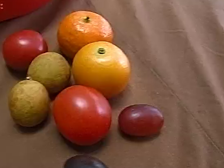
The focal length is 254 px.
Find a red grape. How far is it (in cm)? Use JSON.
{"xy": [141, 120], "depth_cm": 14.3}
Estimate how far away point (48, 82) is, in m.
0.15
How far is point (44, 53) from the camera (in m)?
0.16
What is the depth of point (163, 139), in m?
0.15
